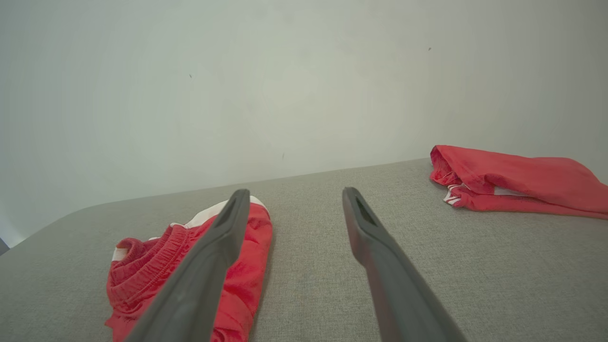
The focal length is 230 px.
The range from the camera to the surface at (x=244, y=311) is 0.195 metres.
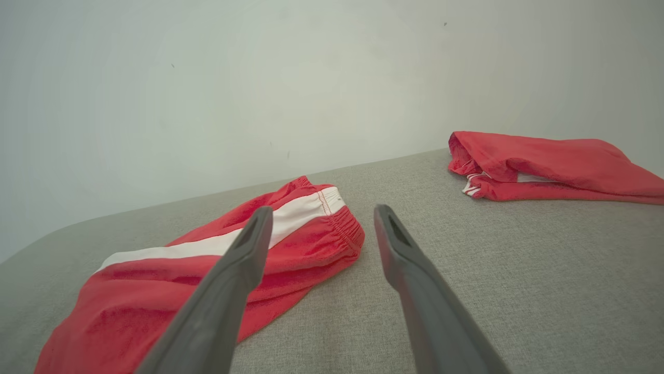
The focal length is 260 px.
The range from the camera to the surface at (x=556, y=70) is 0.536 metres.
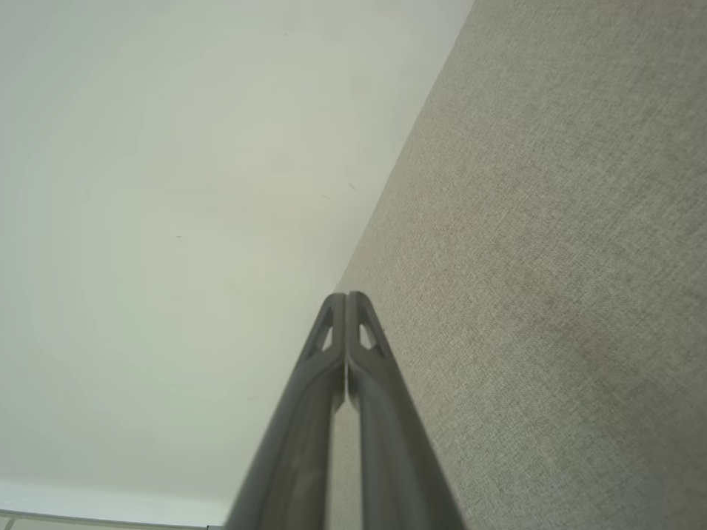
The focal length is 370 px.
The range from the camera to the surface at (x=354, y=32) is 0.509 metres.
